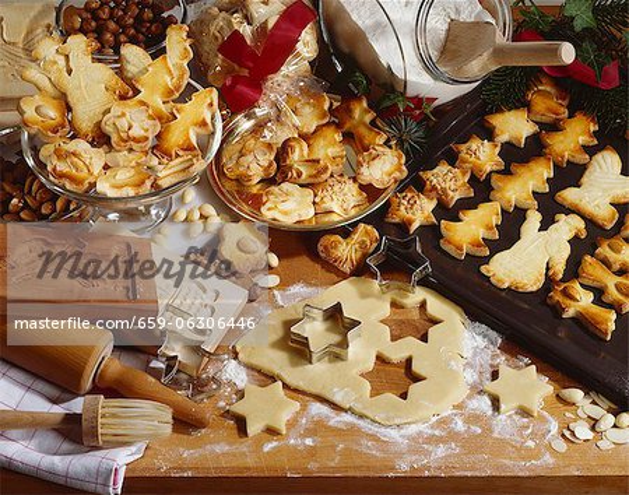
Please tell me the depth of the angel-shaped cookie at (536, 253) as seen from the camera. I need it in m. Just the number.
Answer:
1.48
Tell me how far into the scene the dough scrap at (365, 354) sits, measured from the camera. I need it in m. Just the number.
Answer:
1.43
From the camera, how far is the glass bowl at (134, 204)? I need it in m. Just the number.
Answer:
1.44
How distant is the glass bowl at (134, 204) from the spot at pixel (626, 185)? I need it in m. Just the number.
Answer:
0.48
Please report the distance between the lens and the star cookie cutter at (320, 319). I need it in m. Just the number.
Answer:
1.44
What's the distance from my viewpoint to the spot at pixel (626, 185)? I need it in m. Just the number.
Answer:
1.55
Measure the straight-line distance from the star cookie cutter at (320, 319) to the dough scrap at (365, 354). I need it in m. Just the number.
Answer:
0.05
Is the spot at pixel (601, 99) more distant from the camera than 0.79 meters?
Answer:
yes
